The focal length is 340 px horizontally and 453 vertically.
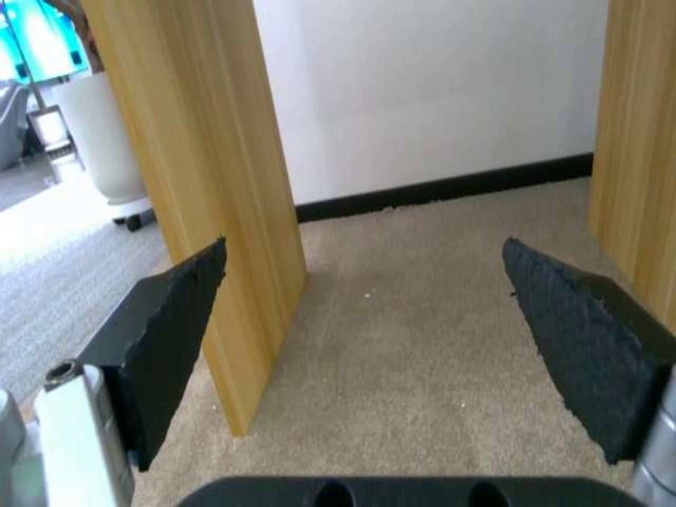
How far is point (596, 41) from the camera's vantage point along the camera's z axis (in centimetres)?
78.5

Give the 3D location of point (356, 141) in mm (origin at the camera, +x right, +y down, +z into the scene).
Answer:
(47, -239, 985)

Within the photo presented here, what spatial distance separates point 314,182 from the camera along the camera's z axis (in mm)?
1061

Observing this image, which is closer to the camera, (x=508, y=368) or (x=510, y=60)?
(x=508, y=368)

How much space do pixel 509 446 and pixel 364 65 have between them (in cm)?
75.3

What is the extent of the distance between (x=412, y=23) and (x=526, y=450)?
0.751 metres

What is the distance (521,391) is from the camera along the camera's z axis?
1.518ft

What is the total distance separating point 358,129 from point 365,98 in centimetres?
6.7

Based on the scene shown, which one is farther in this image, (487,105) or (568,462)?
(487,105)

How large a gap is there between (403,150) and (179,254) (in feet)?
2.218

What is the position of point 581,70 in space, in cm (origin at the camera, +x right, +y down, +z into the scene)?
(57.1, -32.4, 80.7)

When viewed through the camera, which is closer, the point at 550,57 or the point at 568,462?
the point at 568,462

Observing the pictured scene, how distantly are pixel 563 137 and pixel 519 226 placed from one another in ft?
0.831

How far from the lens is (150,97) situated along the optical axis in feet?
1.367

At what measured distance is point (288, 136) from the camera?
40.34 inches

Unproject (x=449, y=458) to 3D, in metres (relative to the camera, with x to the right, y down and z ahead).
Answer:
(0.133, 0.188, 0.416)

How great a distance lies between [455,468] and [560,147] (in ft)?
2.446

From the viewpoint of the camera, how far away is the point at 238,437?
50.2 centimetres

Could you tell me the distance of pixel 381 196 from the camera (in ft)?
3.354

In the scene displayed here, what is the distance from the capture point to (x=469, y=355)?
526 mm

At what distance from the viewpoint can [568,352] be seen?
3.52 inches
